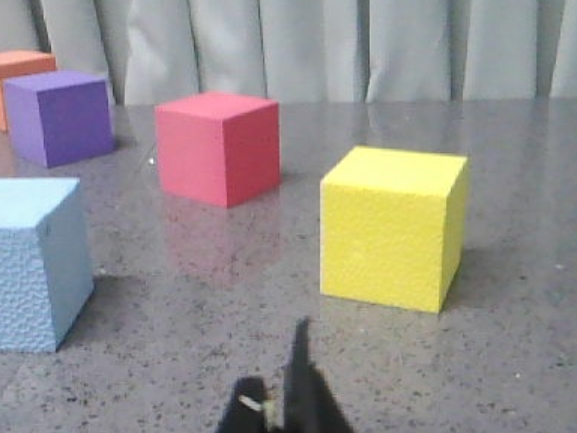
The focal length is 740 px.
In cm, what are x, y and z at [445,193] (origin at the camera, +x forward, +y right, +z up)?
(33.5, 7.1, 1.0)

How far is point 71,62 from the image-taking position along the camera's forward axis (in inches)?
29.76

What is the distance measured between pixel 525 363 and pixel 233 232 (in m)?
0.198

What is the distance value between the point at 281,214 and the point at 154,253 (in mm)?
94

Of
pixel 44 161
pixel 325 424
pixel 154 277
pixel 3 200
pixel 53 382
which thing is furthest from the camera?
pixel 44 161

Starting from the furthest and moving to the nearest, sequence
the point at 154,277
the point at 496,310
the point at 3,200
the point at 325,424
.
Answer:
the point at 154,277 > the point at 496,310 > the point at 3,200 > the point at 325,424

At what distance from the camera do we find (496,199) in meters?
0.501

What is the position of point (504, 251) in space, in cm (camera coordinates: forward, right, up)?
(42.0, 12.1, -2.0)

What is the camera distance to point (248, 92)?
0.771 meters

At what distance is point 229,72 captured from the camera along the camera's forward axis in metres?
0.765

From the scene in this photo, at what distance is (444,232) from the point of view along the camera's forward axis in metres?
0.339

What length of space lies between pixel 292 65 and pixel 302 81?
21 millimetres

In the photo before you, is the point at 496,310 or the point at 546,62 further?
the point at 546,62

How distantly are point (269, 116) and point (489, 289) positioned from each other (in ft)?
0.662

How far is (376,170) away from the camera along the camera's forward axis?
1.203 feet

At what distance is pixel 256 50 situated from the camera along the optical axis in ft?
2.486

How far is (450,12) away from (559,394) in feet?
1.743

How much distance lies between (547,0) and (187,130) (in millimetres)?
445

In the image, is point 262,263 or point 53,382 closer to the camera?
point 53,382

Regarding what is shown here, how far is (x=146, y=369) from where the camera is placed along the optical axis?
0.313 metres

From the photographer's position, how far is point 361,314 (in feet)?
1.165

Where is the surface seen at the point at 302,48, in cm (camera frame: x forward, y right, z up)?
(75.8, 1.4, 17.1)

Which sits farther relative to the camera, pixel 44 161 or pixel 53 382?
pixel 44 161
